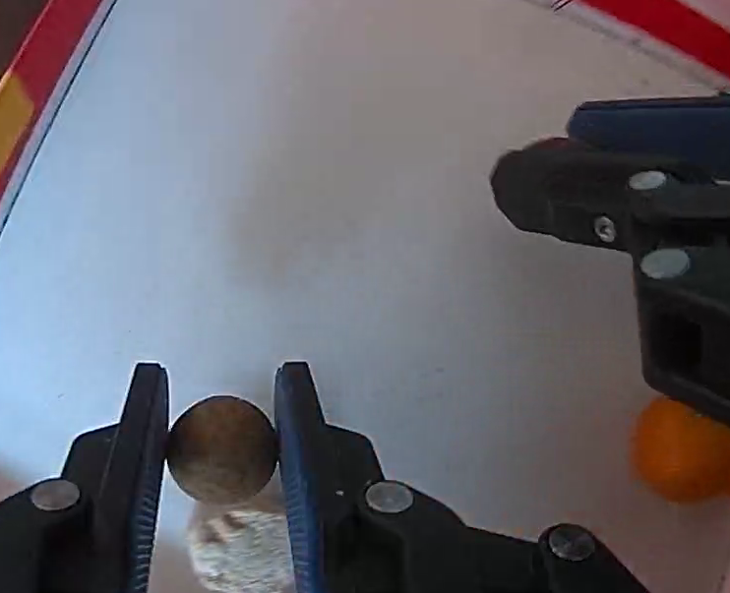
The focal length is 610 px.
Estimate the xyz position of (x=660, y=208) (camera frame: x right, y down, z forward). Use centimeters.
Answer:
(4.9, -1.2, 8.9)

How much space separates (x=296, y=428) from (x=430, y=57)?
13.7 cm

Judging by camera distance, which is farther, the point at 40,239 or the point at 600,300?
the point at 600,300

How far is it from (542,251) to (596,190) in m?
0.066

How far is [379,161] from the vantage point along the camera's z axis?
0.172m

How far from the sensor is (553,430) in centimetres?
16.3

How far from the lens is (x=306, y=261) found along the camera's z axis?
6.29 inches

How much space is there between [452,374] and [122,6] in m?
0.151

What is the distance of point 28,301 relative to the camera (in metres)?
0.141

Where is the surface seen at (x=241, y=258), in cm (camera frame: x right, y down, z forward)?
(-3.2, -1.0, 15.6)

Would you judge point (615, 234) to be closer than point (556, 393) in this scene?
Yes

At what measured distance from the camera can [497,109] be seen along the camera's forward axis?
0.613 feet

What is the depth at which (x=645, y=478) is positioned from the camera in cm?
15.2

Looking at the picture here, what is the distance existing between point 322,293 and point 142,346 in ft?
0.159

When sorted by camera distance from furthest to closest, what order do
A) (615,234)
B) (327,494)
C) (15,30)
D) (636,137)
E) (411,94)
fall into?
(15,30) > (411,94) > (636,137) > (615,234) > (327,494)

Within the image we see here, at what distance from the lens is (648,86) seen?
209mm

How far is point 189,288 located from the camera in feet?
0.496

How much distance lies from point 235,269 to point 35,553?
0.336 ft

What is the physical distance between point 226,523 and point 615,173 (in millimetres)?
107

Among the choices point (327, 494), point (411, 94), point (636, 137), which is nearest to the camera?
point (327, 494)

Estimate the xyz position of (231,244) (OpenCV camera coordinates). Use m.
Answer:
(-0.035, -0.014, 0.156)

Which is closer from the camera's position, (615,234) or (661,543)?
(615,234)

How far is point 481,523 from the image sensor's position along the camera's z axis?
0.153 meters
